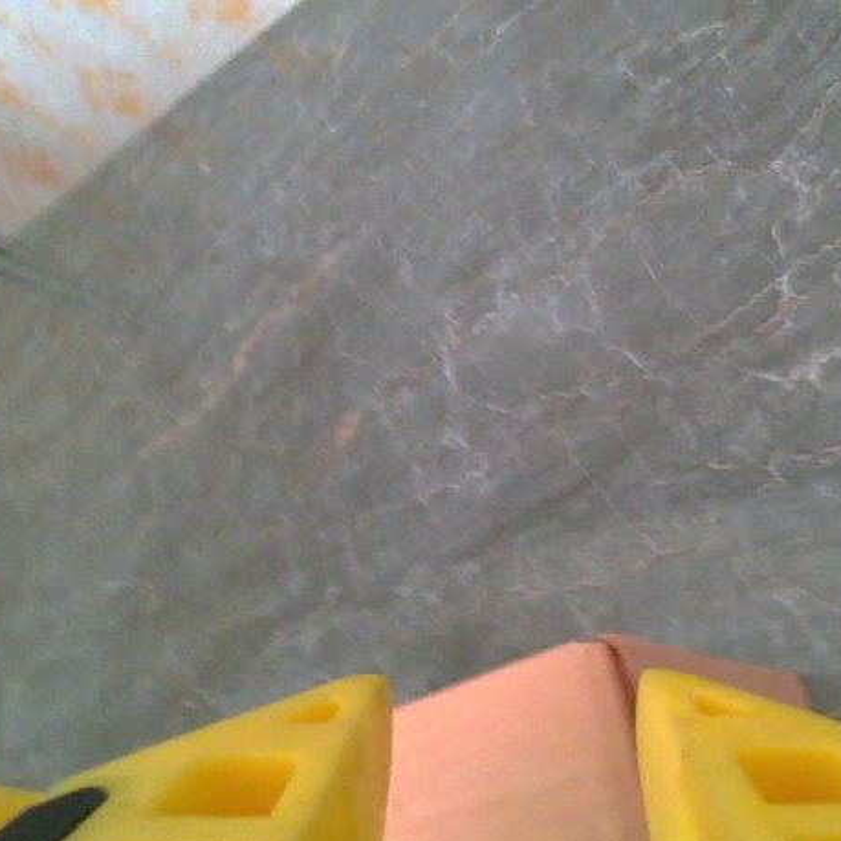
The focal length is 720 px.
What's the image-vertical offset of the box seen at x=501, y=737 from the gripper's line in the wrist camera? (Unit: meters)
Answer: down 0.027
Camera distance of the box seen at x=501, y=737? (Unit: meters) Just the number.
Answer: 0.121
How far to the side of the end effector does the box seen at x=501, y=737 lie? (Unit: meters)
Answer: left 0.002
